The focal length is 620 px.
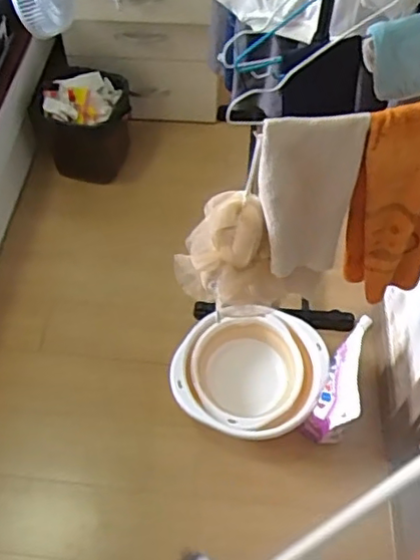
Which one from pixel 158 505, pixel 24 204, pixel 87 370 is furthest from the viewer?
pixel 24 204

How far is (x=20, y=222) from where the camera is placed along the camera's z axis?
5.218 feet

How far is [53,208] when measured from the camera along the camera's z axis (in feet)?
5.394

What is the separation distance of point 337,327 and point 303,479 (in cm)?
35.9

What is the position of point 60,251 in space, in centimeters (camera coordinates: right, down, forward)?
(-39.2, -7.5, 161.3)

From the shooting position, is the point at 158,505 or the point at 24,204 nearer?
the point at 158,505

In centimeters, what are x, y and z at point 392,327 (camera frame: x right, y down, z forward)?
(39.0, 10.1, 135.2)

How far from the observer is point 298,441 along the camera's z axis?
137.5 cm

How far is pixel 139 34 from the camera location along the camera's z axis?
161.7cm

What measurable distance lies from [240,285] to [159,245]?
33.88 inches

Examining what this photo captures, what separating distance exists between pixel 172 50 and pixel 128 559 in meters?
1.239

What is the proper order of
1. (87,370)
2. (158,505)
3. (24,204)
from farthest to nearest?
1. (24,204)
2. (87,370)
3. (158,505)

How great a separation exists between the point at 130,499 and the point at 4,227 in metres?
0.723

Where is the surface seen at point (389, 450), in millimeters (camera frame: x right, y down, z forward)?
(369, 348, 1318)

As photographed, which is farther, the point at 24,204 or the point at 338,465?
the point at 24,204

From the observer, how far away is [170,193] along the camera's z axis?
1.790 m

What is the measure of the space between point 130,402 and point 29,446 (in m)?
0.234

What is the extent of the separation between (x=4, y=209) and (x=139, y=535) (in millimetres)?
834

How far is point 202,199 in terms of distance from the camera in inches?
72.12

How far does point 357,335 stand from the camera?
122.8 centimetres

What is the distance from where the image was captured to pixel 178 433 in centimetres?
136.9

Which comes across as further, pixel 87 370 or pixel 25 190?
pixel 25 190

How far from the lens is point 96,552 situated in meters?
1.248
